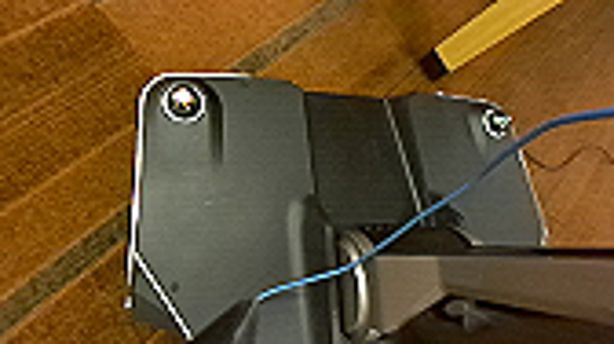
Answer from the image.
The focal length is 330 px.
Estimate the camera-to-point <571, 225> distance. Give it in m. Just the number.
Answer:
1.083
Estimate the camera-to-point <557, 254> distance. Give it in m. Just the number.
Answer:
0.218
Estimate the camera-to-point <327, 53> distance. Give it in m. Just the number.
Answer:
0.904
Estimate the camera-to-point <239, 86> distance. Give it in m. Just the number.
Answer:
0.467
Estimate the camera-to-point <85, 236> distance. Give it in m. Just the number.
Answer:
0.652
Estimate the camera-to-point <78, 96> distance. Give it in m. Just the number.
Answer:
0.690
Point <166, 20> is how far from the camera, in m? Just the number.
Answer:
0.768
